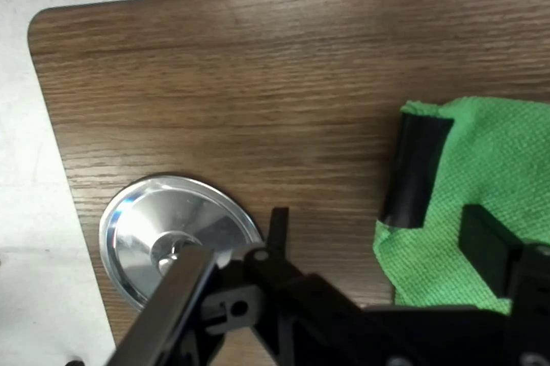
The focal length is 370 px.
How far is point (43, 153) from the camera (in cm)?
111.9
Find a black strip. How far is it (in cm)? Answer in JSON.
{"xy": [415, 170], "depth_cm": 16.9}
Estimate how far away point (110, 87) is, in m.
0.200
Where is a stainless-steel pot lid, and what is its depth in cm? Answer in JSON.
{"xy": [170, 218], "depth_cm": 21.5}
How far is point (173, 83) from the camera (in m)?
0.194
